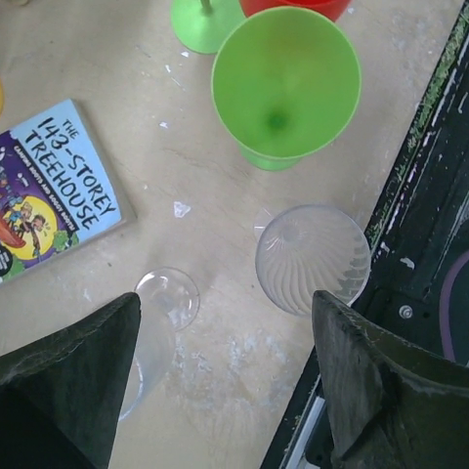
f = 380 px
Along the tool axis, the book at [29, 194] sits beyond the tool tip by 0.198 meters.
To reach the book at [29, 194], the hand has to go left.
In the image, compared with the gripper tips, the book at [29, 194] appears higher.
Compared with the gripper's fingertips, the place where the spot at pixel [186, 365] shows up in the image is lower.
